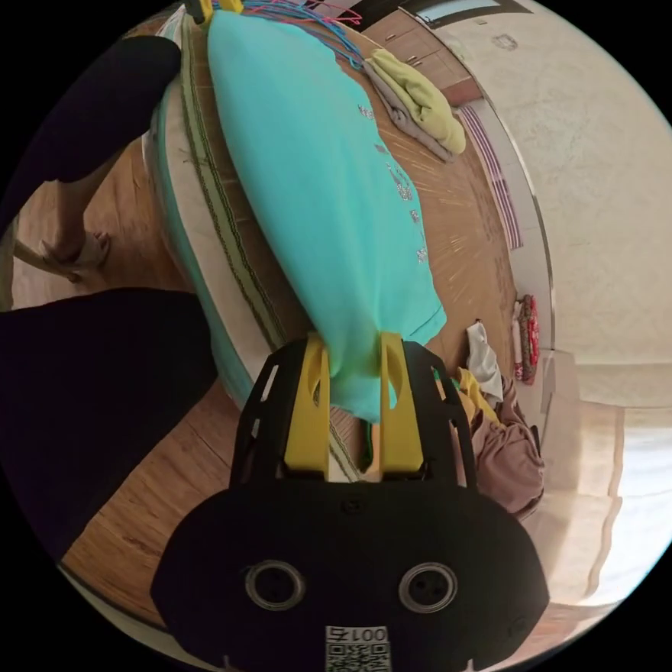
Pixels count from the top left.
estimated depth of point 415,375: 8.6 cm.
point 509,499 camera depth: 22.6 cm.
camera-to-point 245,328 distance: 14.1 cm.
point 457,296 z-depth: 42.7 cm.
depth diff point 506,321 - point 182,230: 88.1 cm.
